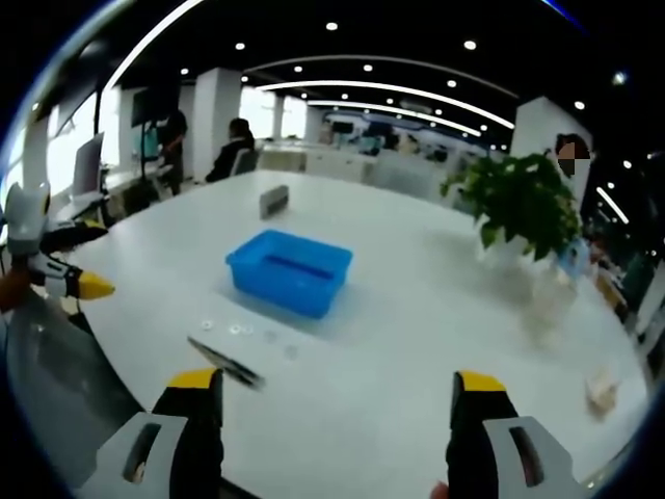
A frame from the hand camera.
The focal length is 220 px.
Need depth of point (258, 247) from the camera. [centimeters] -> ~37 cm
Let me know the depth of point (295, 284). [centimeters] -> ~28 cm
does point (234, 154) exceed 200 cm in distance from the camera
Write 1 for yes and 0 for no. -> 0
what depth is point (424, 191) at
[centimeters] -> ~149 cm
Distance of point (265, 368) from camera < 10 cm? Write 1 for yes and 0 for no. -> 0
